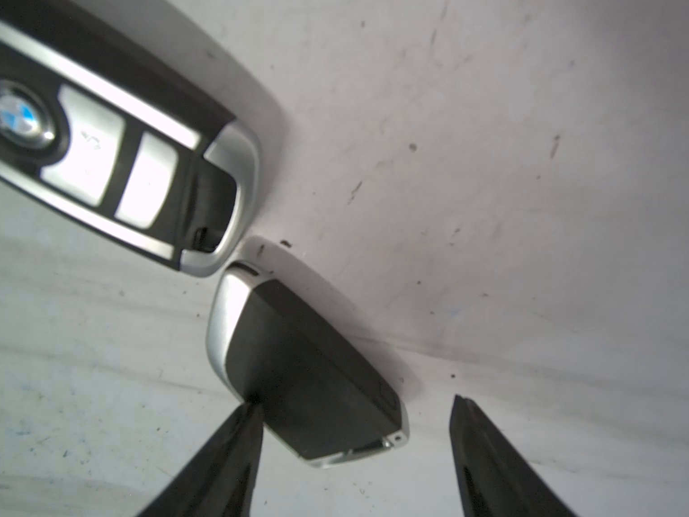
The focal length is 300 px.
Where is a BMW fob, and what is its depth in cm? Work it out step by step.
Location: (73, 131)
Edges: (35, 198), (128, 41)
Size in pixels = √((128 − 35)² + (198 − 41)²) = 182 px
Actual size ≈ 3.7 cm
Distance from the camera = focal length × actual size ÷ size in pixels = 300 × 3.7 ÷ 182 = 6.1 cm
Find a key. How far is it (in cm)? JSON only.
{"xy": [297, 350], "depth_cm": 8.6}
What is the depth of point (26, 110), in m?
0.056
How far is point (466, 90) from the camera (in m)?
0.071
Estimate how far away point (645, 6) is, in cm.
6.5
